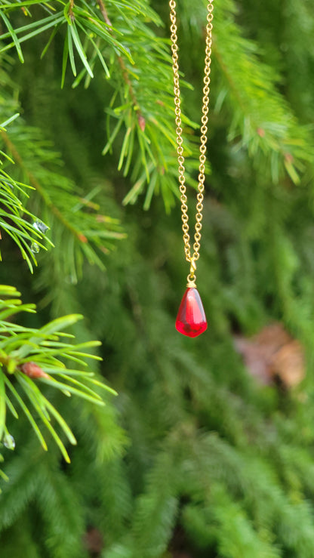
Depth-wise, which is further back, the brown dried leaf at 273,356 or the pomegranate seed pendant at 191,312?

brown dried leaf

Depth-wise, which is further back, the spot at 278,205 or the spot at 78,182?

spot at 278,205

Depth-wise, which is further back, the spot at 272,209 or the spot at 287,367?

spot at 287,367

